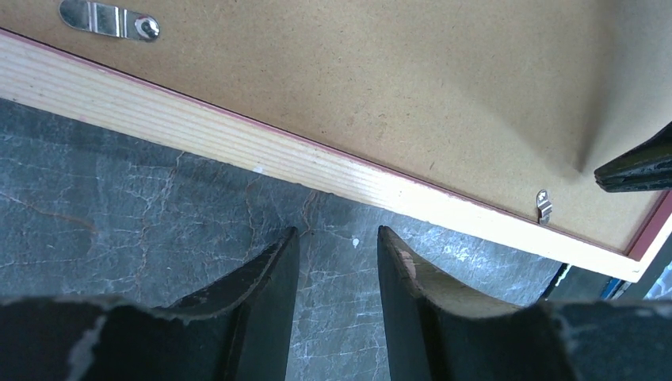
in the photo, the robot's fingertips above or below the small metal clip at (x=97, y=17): below
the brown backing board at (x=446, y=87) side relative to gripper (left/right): right
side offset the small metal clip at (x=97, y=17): left: 0.065 meters
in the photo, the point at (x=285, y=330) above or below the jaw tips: below
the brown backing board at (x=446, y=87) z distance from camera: 0.141 meters
